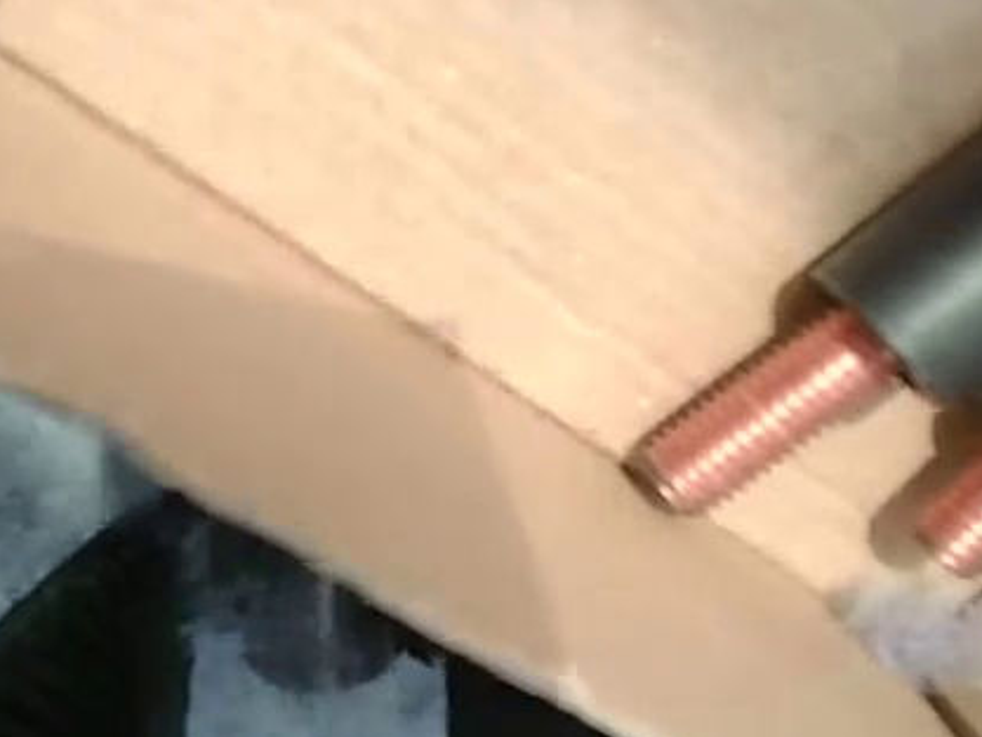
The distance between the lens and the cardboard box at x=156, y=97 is 9.5 cm.
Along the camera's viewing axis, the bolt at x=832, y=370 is 9.9 cm out.
